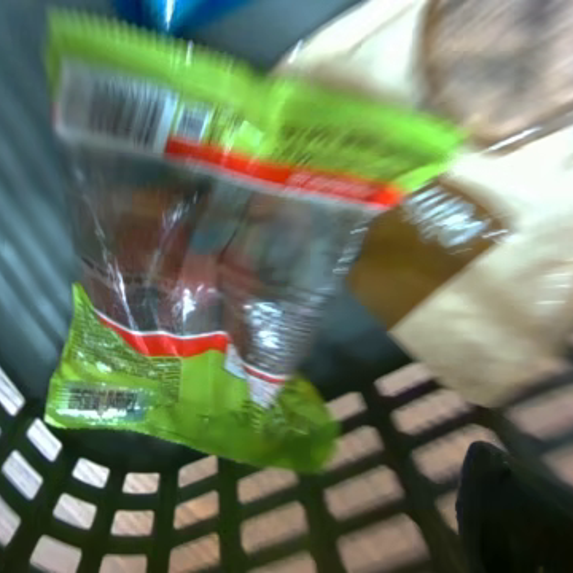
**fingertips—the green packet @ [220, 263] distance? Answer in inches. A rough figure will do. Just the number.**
4

